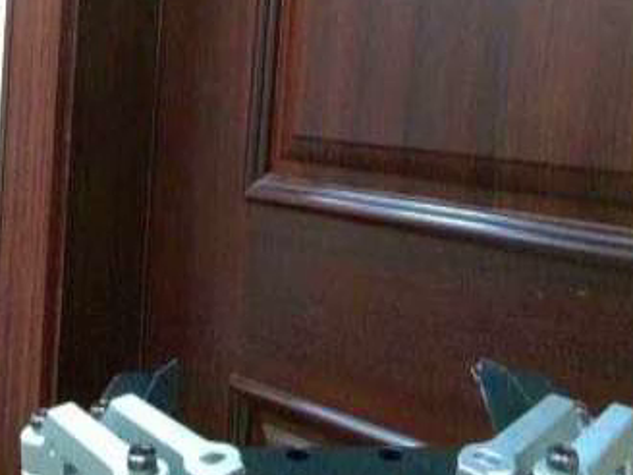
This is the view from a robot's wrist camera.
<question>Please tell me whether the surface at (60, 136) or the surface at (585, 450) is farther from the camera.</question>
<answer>The surface at (60, 136).</answer>
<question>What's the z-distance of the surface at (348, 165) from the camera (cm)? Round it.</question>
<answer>52 cm.</answer>
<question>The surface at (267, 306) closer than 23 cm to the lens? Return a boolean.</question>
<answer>False</answer>
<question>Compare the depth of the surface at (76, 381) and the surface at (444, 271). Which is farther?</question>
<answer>The surface at (76, 381).</answer>
